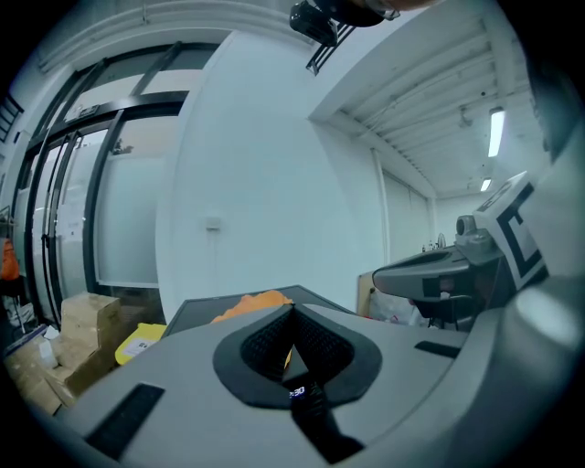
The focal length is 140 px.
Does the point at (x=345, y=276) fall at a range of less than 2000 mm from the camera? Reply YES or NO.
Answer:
YES
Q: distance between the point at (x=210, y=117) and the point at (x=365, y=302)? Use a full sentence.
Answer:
distance from the point at (x=210, y=117) to the point at (x=365, y=302) is roughly 2382 mm
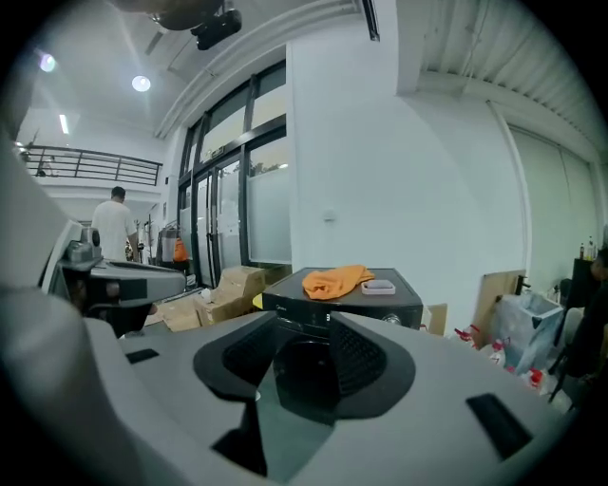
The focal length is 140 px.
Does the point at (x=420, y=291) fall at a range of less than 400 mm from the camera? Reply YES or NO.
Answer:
NO
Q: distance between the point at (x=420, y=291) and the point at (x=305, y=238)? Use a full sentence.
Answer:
distance from the point at (x=420, y=291) to the point at (x=305, y=238) is roughly 1096 mm
